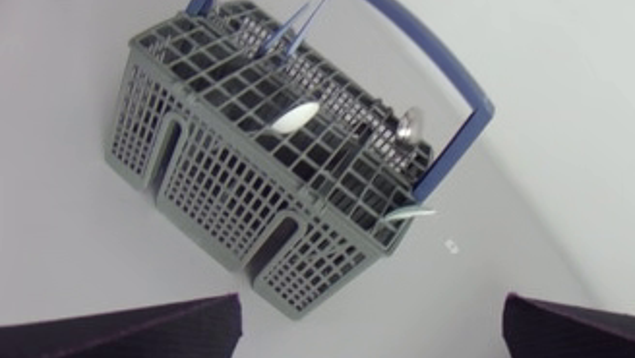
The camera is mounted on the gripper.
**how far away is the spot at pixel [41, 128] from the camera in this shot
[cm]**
about 31.8 centimetres

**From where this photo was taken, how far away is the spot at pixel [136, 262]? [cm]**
about 30.0 centimetres

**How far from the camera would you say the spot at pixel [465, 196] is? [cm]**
about 59.4 centimetres

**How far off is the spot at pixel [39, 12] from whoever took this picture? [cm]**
about 38.9 centimetres

